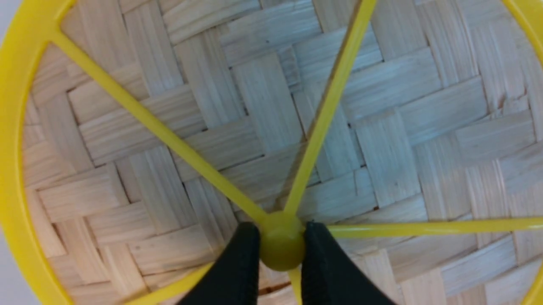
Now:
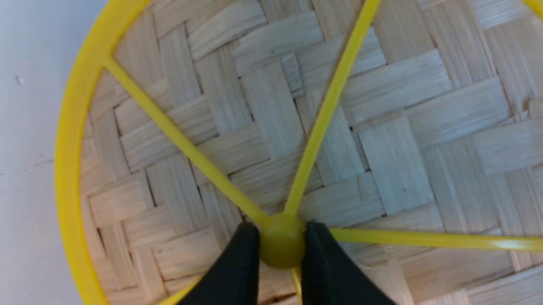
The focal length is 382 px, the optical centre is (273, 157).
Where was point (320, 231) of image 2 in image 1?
on the gripper
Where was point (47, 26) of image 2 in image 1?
out of view
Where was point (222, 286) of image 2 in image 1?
on the gripper
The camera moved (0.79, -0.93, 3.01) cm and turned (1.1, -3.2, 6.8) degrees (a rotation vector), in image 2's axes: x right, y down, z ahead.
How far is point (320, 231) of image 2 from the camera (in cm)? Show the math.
Same point in image 1: it moves with the camera, so can't triangulate
Depth ~ 10.9 cm
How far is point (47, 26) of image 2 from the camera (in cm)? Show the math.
Same point in image 1: out of view, so can't triangulate
Depth ~ 17.8 cm
